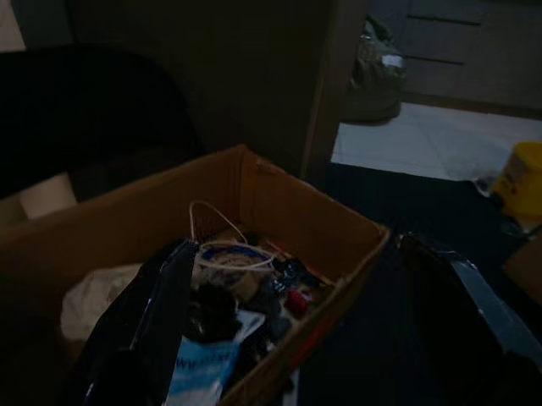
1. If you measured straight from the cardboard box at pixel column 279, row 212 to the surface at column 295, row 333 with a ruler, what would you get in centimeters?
~31 centimeters
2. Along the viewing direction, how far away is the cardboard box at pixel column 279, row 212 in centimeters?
~64 centimeters
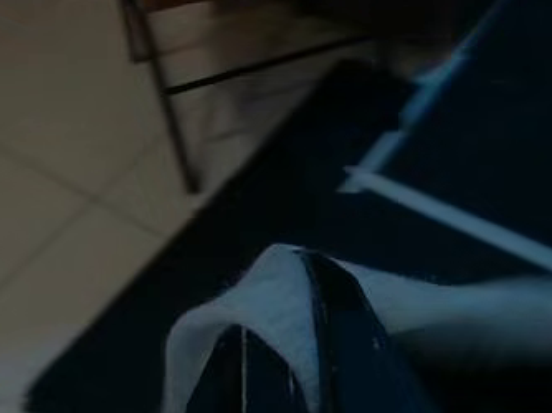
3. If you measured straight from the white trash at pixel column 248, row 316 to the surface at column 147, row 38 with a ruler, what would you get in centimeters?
~100 centimeters
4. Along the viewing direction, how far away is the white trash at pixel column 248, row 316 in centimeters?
~9 centimeters
